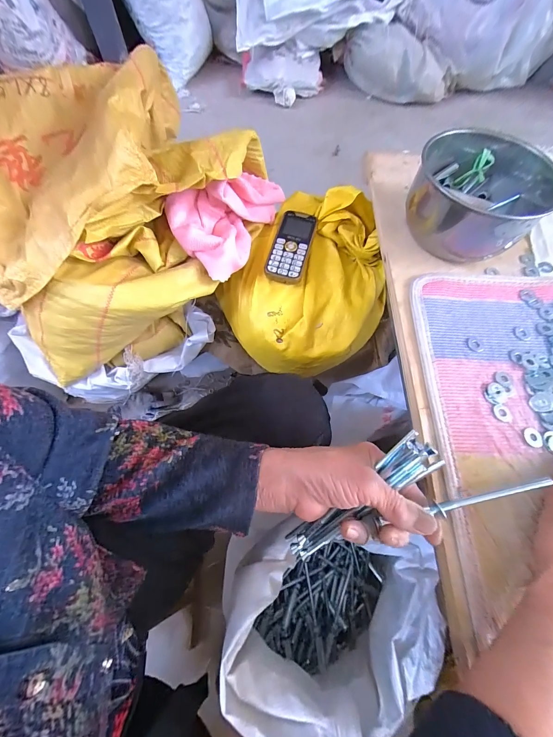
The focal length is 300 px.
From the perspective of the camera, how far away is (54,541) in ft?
0.741

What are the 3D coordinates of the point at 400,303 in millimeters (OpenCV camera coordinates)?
(158, -86, 365)

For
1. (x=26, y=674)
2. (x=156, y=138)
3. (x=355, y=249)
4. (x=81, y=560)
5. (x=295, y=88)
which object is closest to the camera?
(x=26, y=674)

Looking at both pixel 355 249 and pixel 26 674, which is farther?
pixel 355 249

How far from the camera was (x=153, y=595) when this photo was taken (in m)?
0.359

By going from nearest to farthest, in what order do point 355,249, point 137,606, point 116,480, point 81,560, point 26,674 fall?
point 26,674
point 81,560
point 116,480
point 137,606
point 355,249

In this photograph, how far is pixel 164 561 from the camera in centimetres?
35.0

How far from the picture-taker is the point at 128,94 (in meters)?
0.341

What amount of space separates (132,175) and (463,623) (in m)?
0.536

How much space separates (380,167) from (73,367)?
2.001ft

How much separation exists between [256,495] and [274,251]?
0.342 m

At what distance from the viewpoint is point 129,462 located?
28.5cm

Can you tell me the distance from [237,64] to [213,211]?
1.617 metres

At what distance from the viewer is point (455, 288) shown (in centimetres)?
36.9

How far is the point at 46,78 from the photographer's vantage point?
1.342 feet

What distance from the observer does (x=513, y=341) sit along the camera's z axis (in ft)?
1.134

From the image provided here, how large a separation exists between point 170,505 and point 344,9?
2.886 meters

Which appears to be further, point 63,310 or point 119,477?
point 63,310

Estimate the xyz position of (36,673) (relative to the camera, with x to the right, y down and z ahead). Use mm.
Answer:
(-140, 177, 188)

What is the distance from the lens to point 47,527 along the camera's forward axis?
22.0cm

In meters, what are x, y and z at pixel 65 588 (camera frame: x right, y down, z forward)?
(-0.158, 0.163, 0.236)

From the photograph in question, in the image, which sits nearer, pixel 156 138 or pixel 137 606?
pixel 137 606

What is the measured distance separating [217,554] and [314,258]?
67.8 cm
